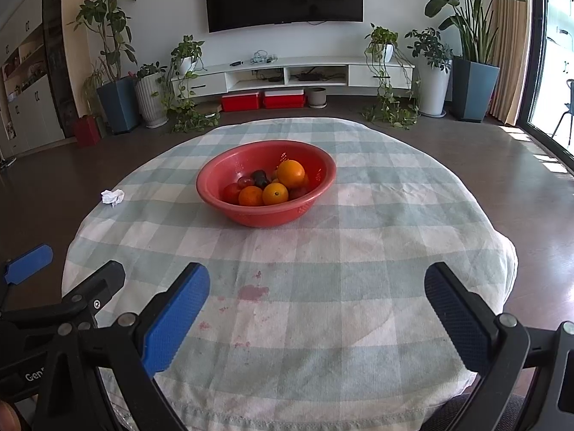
1. which direction in depth does the white tissue travel to get to the green-white checked cloth near (316, 339): farther from the camera or closer to it?
closer
2. Is the measured width of the bowl near (238, 161) below 0.1 meters? (yes/no)
no
3. Compared to the white tissue, does the green-white checked cloth near (316, 339) lie to the left or the right in this wrist-camera image?
right
